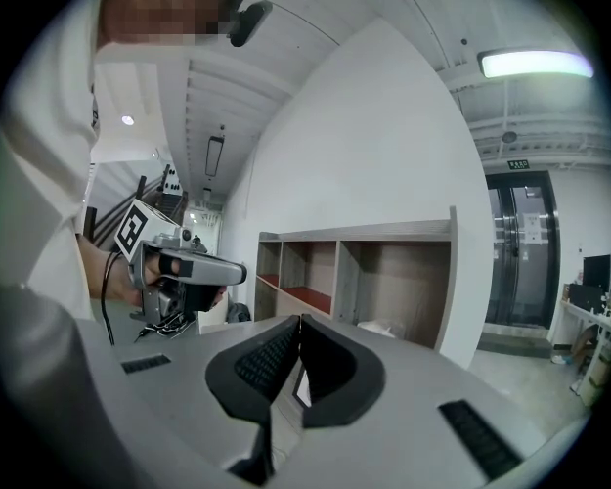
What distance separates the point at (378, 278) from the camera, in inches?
About 16.2in.
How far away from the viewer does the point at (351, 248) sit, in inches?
About 16.1in.
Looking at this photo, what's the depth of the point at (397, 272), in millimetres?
About 370mm.
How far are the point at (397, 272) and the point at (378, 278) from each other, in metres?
About 0.060m.
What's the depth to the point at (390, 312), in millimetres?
About 368mm.
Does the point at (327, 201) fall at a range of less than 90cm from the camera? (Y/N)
Y.
